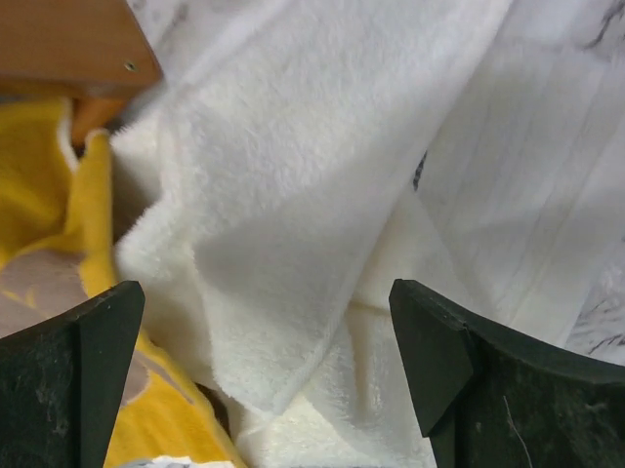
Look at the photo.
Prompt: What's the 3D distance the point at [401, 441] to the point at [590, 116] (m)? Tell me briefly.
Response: Measured in 3D, the distance from the point at [401, 441] to the point at [590, 116] is 0.144 m.

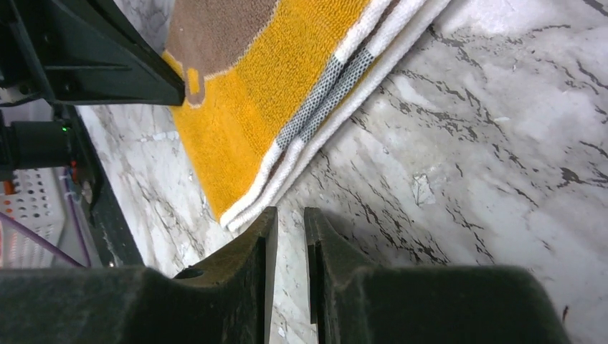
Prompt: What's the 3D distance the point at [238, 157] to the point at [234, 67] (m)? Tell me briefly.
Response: Measured in 3D, the distance from the point at [238, 157] to the point at [234, 67] is 0.046 m.

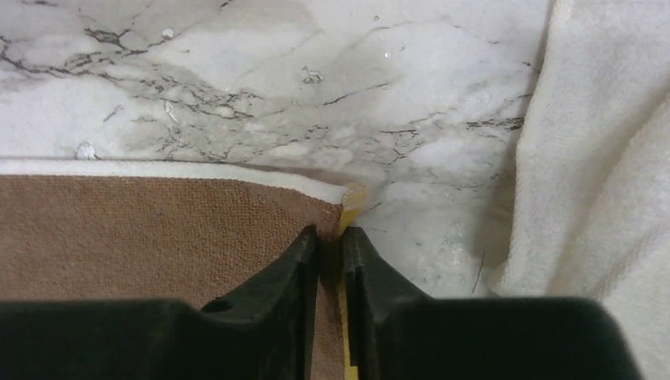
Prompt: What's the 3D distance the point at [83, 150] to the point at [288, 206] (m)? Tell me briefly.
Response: Measured in 3D, the distance from the point at [83, 150] to the point at [288, 206] is 0.087 m.

